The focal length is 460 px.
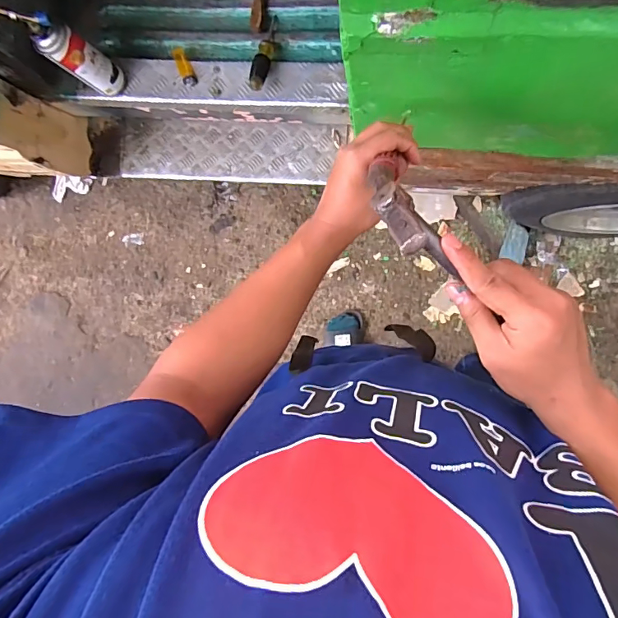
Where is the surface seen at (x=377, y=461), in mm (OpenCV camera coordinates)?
(39, 85, 261)

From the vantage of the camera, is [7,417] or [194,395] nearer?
[7,417]

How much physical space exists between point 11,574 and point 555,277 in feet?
4.406

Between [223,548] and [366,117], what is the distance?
0.524 meters

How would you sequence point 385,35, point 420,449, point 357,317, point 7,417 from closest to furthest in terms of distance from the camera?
point 420,449, point 7,417, point 385,35, point 357,317

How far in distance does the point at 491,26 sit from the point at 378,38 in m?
0.103

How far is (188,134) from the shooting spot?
1.154 metres

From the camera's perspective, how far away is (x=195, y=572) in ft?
0.592

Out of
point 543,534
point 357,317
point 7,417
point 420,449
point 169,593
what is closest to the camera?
point 169,593

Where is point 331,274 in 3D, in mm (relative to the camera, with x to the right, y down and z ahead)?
(68, -107, 1346)

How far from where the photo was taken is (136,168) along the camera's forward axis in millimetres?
1167

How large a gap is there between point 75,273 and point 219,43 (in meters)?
0.837

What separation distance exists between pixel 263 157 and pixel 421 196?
17.88 inches

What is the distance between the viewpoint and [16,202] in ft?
4.648

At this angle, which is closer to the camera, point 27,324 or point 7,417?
point 7,417

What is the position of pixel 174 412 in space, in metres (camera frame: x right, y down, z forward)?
(-0.097, 0.074, 0.341)

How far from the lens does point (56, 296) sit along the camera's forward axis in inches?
55.32

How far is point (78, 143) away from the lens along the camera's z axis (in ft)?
3.453

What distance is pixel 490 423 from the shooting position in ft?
1.067

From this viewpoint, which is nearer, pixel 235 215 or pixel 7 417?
pixel 7 417

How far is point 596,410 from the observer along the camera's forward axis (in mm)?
317

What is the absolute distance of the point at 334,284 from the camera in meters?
1.348

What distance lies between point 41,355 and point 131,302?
1.048 ft
